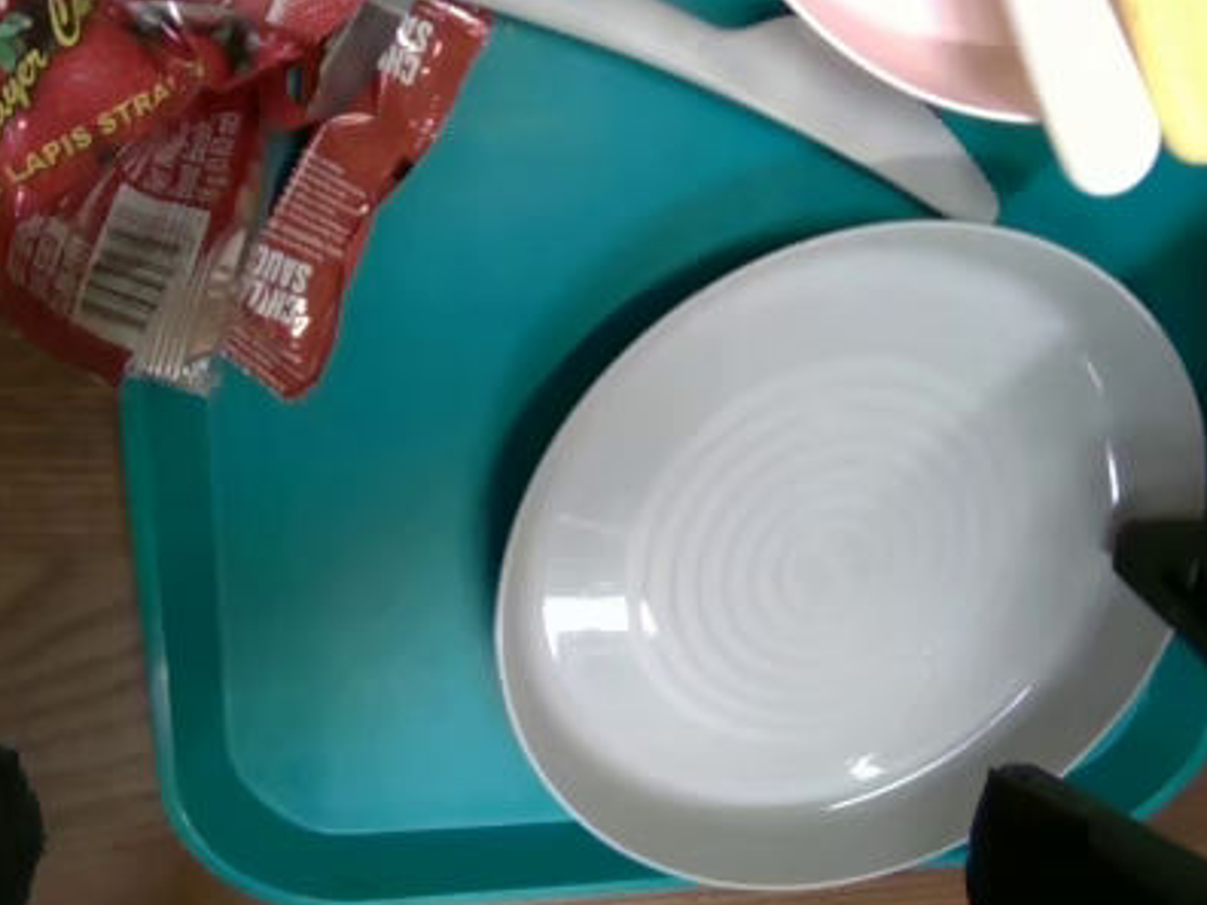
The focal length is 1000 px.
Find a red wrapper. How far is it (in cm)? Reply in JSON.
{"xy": [370, 144], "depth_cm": 20.1}
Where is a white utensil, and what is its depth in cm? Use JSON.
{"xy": [1101, 123], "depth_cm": 19.9}
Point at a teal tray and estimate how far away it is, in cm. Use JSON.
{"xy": [601, 190], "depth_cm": 22.2}
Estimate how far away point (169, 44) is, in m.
0.170
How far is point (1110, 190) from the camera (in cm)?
20.6
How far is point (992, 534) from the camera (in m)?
0.270
